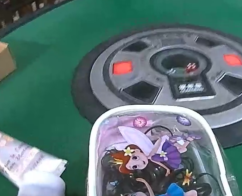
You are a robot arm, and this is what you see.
Query: Need to know if the surface at (65, 9) is further from the camera than the surface at (164, 190).
Result: yes
Query: I'd like to know which is nearer the camera: the surface at (124, 72) or the surface at (118, 109).
Result: the surface at (118, 109)
Query: What's the depth to the surface at (16, 63)?
Result: 31 cm
Query: So how far away from us is the surface at (48, 60) in this picture?
Result: 29 cm
Query: Depth estimate for the surface at (98, 46), please.
Result: 29 cm
Query: What's the spatial distance between the surface at (124, 72) and the surface at (48, 60)?
Result: 12 cm
Query: How far from the surface at (98, 46) is the surface at (65, 9)?
Result: 26 cm
